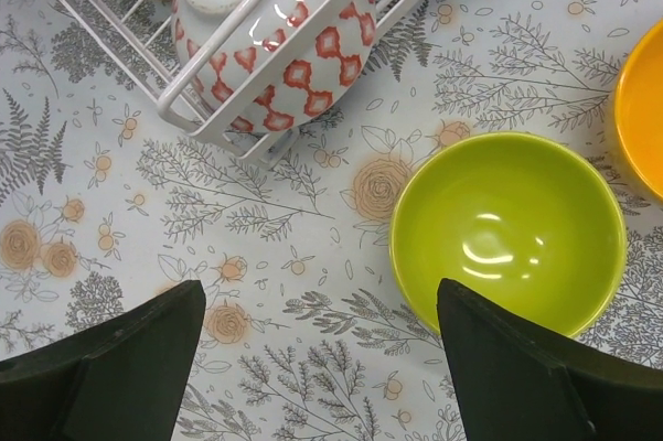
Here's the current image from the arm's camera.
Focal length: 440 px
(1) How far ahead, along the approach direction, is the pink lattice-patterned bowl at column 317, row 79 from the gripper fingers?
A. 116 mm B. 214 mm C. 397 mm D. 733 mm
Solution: A
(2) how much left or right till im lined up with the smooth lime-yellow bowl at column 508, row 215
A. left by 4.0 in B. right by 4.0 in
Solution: B
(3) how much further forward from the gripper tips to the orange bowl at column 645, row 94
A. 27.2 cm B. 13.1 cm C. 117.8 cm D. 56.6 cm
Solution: B
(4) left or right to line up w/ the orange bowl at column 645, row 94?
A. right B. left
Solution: A
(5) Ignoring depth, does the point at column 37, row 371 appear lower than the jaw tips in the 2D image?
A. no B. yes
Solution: B
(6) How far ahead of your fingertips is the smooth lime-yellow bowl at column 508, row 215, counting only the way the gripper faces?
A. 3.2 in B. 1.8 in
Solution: A
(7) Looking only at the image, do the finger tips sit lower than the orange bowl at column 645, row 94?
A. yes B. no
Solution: A
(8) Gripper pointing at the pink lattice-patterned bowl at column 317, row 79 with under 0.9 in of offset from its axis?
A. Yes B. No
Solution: A
